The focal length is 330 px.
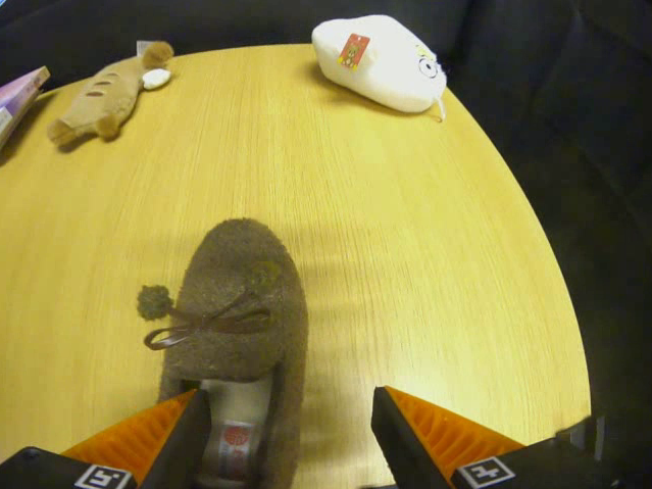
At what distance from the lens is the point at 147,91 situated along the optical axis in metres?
0.443

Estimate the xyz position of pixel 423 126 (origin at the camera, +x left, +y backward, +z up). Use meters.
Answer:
(-0.122, -0.376, 0.167)

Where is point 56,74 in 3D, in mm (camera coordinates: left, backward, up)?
(596, -476, 475)

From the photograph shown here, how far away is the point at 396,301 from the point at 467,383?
90 mm

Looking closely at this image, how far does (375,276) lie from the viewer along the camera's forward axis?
255mm

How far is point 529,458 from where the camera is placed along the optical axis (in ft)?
0.205

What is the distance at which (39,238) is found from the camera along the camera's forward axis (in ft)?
0.872

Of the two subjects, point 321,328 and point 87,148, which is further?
point 87,148

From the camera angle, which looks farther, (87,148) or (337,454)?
(87,148)

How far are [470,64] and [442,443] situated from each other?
92.7 centimetres

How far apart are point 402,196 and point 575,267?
23.31 inches

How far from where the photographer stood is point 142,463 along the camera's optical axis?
6.8cm

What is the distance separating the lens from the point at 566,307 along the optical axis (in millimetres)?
247

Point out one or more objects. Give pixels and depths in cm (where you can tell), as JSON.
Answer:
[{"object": "white plush toy", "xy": [381, 64], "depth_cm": 32.6}, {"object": "round wooden table", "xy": [365, 224], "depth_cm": 28.4}, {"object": "brown fuzzy slipper", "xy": [241, 335]}, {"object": "tan stuffed animal", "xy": [110, 95], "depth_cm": 34.0}]

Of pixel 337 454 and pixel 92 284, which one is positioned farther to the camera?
pixel 92 284

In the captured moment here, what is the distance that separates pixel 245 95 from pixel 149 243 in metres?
0.282

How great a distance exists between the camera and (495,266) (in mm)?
264

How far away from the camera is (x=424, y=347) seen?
222mm
